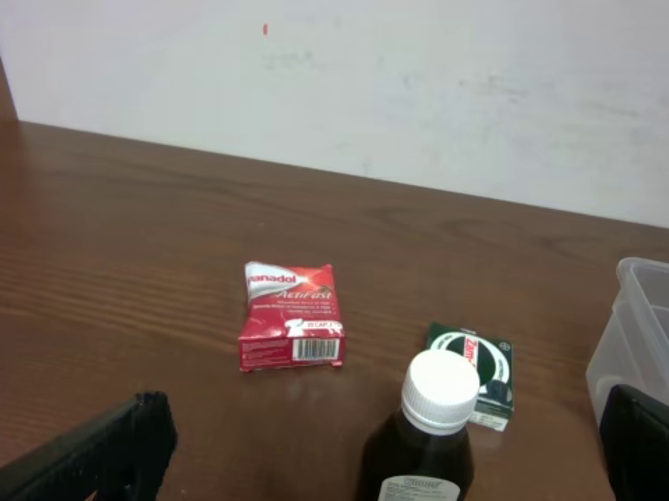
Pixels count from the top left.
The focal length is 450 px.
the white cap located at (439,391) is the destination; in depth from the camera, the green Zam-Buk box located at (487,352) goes closer
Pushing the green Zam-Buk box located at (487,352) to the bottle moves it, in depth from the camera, closer
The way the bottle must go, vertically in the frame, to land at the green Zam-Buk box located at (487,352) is up.
